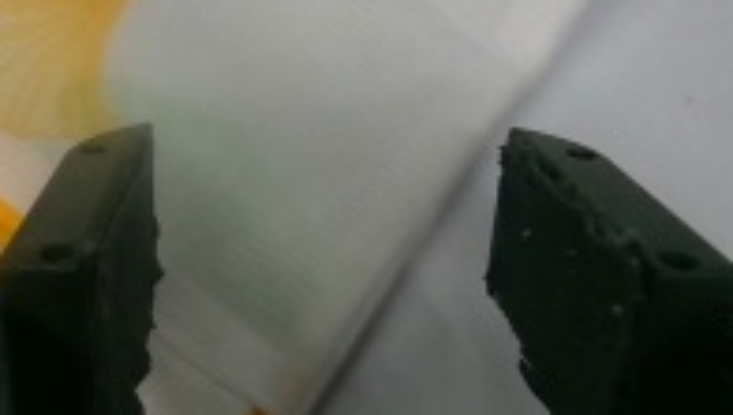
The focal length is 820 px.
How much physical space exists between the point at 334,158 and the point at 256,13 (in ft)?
0.10

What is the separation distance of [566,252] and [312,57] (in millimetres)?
64

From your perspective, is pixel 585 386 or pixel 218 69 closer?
pixel 585 386

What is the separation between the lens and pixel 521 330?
0.312 feet

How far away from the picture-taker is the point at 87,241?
0.07m

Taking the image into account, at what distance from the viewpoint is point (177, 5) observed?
135mm

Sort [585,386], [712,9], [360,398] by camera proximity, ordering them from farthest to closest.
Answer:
[712,9]
[360,398]
[585,386]

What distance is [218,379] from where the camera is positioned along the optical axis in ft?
0.38

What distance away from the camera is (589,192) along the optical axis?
3.43 inches

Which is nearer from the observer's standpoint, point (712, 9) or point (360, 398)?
point (360, 398)

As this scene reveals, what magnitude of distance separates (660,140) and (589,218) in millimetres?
64

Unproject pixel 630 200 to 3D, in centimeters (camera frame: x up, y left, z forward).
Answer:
(0.1, -2.6, 8.7)

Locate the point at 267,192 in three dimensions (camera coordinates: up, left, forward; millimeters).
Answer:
(2, 16, 127)

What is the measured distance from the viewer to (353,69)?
13.5cm

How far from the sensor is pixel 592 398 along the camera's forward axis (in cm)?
8.1

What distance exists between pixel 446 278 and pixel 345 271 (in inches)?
0.61

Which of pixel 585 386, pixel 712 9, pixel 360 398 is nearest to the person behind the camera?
pixel 585 386

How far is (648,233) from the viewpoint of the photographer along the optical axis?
8.0 centimetres

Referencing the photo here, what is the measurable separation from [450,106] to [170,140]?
0.04 meters

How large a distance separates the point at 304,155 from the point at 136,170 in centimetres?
4.7

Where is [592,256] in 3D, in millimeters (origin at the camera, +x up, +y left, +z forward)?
(-4, -21, 81)

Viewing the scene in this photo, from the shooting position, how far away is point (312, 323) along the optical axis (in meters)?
0.12

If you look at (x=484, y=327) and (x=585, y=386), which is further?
(x=484, y=327)
